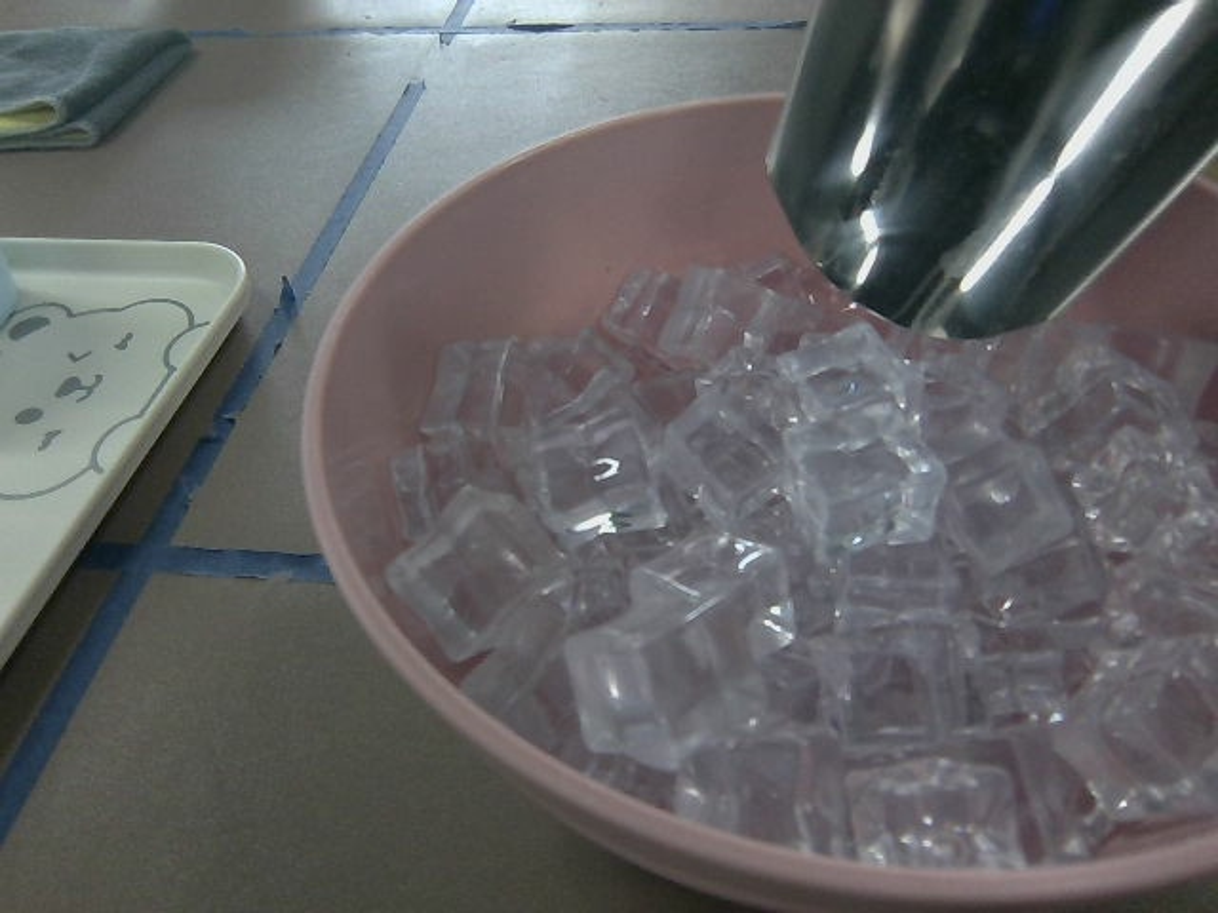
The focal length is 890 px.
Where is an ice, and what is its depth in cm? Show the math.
Position in the image: (488, 556)
Edges: (422, 617), (529, 514)
Size in pixels = sqrt((529 - 422)^2 + (617 - 514)^2) = 149 px
Actual size ≈ 2.9 cm
Depth = focal length * actual size / size in pixels = 890 * 2.9 / 149 = 17.3 cm
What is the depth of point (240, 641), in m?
0.243
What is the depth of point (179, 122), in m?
0.469
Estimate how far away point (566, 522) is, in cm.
18.5
